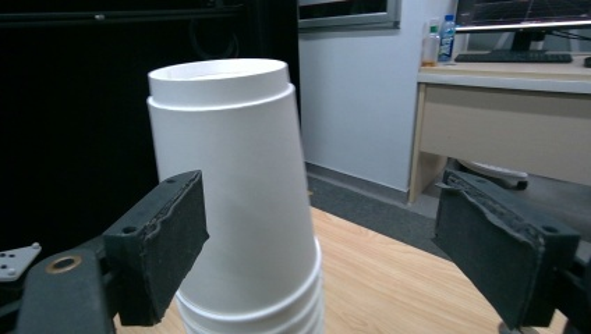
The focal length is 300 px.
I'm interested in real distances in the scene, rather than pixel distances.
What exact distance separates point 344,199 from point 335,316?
4.551 feet

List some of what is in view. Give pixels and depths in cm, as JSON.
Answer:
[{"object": "top cup", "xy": [230, 188], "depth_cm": 13.0}]

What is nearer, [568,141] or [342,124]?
[568,141]

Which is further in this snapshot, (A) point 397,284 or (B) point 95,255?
(A) point 397,284

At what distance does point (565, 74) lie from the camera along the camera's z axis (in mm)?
1089

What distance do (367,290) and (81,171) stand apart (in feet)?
3.803

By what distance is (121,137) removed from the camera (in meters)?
1.217

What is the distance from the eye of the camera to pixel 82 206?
1180 mm

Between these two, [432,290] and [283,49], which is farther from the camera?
[283,49]

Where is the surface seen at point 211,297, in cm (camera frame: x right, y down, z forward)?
(-4.1, 6.4, 14.8)

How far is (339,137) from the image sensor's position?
1.832 m

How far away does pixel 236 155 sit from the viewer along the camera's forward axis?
126mm

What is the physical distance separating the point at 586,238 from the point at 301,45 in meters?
1.659

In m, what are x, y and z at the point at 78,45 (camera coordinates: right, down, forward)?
(-0.741, -0.417, 1.030)

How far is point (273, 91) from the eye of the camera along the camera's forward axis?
0.432 ft

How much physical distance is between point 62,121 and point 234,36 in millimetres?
839

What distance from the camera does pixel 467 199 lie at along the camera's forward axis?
8.2 centimetres

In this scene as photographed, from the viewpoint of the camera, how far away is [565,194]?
1618 mm
